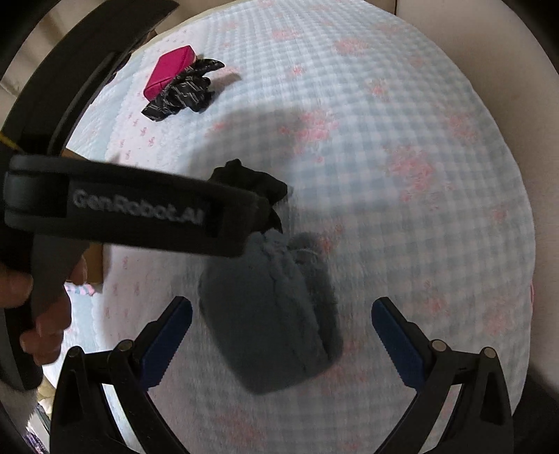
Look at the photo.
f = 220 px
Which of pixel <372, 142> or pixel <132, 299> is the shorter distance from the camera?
Pixel <372, 142>
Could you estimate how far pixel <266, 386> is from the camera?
99 millimeters
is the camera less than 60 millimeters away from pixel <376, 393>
No
